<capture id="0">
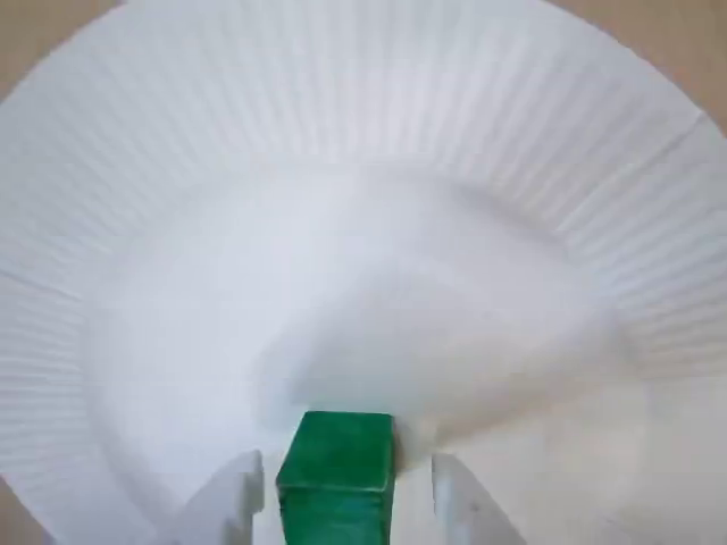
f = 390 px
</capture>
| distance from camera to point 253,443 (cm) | 11.9 |
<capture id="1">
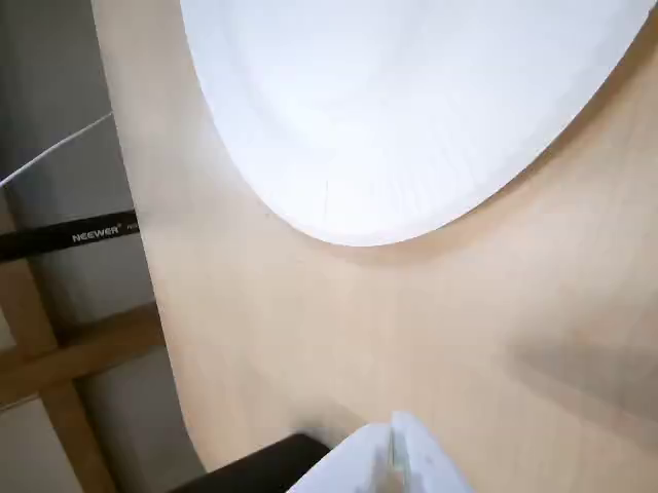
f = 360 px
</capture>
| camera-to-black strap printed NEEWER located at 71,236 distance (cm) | 36.9 |
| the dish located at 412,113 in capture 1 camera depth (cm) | 10.4 |
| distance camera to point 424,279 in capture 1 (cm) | 12.3 |
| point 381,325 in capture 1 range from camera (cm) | 14.3 |
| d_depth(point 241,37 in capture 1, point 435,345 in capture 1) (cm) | 2.4 |
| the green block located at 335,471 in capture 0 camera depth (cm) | 9.1 |
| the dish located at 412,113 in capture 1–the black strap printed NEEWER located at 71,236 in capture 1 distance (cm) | 37.8 |
